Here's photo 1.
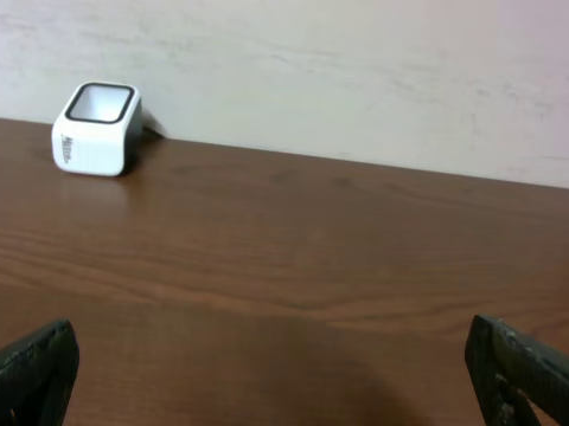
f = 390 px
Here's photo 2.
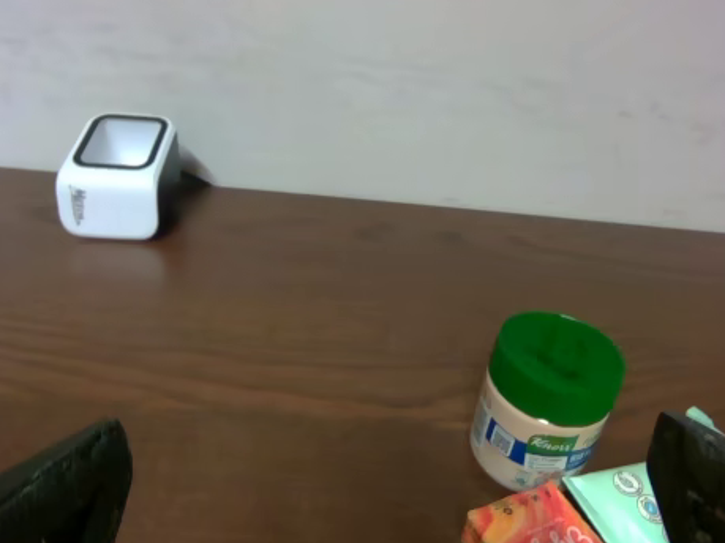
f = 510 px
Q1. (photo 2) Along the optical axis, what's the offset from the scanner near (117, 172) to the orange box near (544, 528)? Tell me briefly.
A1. Estimated -23.9 cm.

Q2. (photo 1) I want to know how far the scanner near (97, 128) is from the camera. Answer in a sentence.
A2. I'd estimate 44.1 cm.

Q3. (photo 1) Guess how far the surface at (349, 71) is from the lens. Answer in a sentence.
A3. I'd say 53.7 cm.

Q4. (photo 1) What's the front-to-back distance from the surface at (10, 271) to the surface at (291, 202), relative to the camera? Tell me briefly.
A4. Around 16.6 cm, I think.

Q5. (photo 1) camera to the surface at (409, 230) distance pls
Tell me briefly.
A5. Depth: 46.4 cm.

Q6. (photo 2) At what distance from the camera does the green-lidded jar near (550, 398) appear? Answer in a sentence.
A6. It's about 24.2 cm away.

